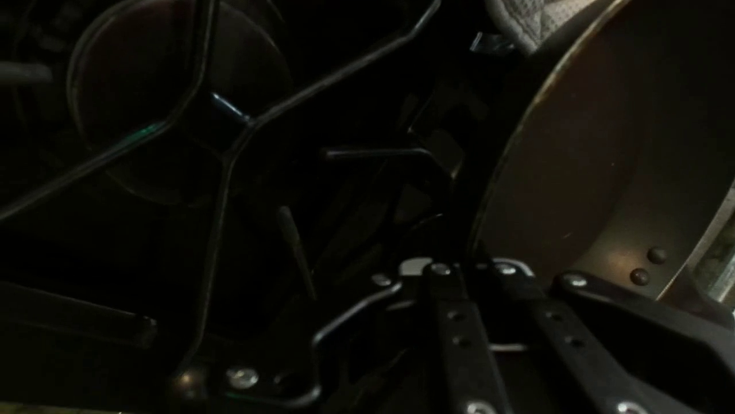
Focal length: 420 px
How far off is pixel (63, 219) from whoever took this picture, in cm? 21.1 cm
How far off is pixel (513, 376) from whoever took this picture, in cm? 8.8 cm
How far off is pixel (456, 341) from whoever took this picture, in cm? 8.7 cm
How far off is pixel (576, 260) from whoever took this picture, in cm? 21.5 cm
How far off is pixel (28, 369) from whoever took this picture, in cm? 18.5 cm
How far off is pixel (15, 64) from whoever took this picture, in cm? 12.4 cm
